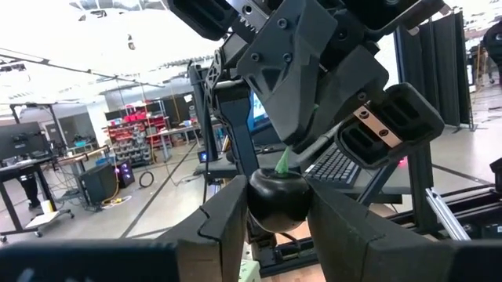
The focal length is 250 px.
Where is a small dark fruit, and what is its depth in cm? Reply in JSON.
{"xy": [277, 200], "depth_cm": 8.6}
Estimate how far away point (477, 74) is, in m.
4.383
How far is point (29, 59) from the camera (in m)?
3.733
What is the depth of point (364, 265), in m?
0.061
